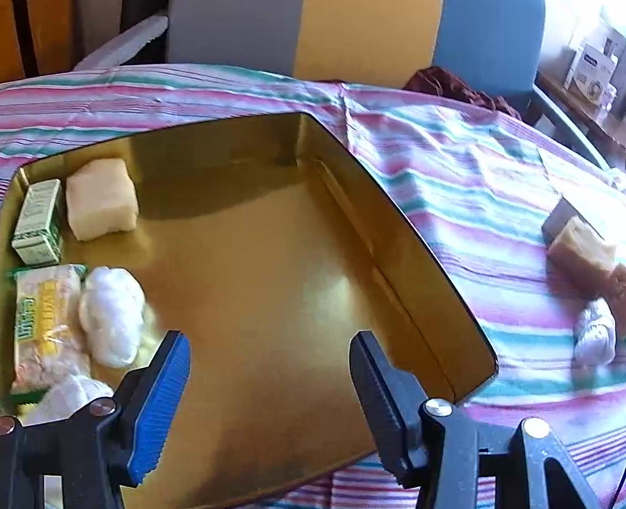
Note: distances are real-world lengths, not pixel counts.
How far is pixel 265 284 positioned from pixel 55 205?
18.1 centimetres

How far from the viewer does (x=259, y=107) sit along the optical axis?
0.413 m

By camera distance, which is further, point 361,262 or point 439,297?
point 361,262

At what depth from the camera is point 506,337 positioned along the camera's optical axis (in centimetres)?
24.9

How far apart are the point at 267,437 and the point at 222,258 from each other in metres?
0.132

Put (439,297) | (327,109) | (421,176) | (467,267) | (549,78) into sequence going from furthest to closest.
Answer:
(549,78)
(327,109)
(421,176)
(467,267)
(439,297)

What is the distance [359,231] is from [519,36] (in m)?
1.011

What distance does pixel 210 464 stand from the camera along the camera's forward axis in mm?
164

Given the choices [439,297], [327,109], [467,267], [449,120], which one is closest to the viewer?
[439,297]

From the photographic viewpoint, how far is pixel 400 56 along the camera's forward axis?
0.856m

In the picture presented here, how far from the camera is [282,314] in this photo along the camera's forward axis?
23.4cm

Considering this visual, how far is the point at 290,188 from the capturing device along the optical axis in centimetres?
31.5

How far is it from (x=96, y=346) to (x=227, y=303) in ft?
0.303

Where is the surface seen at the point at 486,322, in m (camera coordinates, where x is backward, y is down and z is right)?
(-0.254, 0.054, 0.138)

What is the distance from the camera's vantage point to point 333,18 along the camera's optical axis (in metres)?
0.796

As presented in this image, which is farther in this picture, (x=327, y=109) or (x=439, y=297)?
(x=327, y=109)

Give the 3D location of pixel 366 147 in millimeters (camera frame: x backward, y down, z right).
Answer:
(-385, -120, 62)

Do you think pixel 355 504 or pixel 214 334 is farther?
pixel 214 334

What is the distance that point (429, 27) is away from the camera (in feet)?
2.626

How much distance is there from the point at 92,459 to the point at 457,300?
19.3 cm

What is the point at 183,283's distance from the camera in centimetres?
23.6

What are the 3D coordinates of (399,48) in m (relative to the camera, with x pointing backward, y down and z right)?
(-0.844, -0.561, 0.257)

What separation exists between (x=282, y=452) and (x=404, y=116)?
42.3 centimetres
